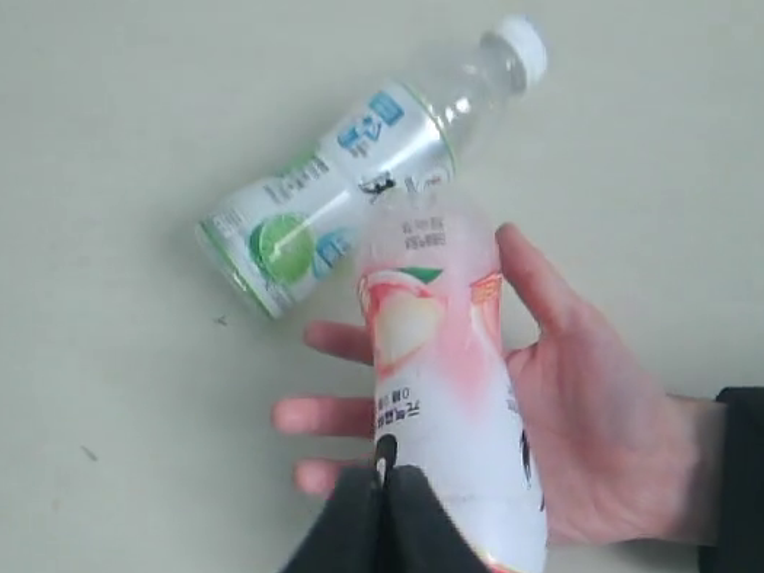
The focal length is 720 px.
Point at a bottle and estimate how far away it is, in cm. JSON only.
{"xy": [280, 233], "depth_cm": 38.9}
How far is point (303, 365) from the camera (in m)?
0.415
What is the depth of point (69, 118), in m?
0.510
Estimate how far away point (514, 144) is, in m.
0.438
